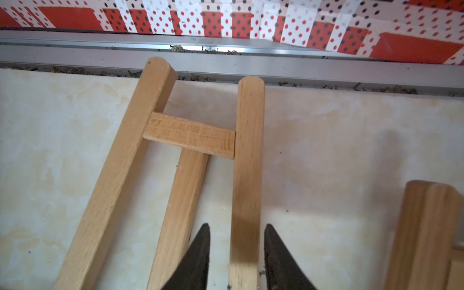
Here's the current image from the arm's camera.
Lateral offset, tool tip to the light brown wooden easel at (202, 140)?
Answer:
0.022 m to the left
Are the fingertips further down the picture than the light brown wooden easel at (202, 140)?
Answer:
yes
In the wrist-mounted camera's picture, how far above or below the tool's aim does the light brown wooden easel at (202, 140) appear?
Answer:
0.039 m up
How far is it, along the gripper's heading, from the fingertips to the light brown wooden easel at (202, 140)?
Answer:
0.037 m
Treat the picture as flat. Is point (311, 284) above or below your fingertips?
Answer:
below
